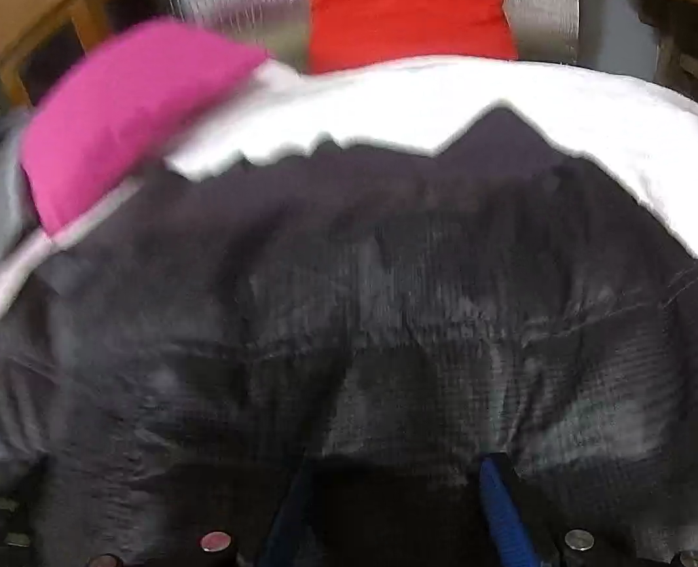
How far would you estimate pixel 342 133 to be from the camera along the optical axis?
415 mm

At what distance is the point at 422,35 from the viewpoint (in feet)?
2.092

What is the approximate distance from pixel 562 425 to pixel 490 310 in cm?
4.9

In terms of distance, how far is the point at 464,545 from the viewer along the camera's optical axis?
9.4 cm

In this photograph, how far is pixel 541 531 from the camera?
65 millimetres

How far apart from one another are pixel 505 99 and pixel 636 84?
0.301m

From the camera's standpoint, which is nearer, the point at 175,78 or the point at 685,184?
the point at 685,184

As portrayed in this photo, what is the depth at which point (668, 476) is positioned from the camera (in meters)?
0.089

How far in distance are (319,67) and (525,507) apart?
80.1 centimetres

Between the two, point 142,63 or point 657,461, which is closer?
point 657,461

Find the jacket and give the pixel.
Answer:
(385,289)

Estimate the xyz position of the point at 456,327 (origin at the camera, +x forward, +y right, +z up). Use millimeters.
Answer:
(140, 38, -15)

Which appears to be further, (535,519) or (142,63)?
(142,63)

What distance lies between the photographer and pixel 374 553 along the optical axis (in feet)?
0.322

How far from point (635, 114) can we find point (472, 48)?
35.1 centimetres

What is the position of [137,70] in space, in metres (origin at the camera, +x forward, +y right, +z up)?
(0.461, -0.305, 0.318)

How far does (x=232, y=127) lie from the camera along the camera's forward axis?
52.6 centimetres

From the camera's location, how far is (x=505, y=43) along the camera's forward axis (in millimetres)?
621
